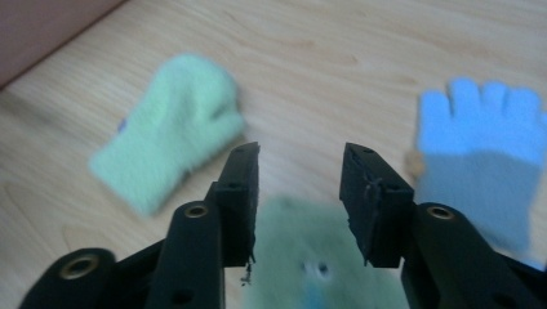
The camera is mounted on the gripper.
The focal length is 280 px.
Q: From this vantage point, how far off is the green cloth at <185, 120>? Round it.
A: 18 cm
Q: From end to end, how long is the green cloth at <185, 120>? Round it.
A: 11 cm
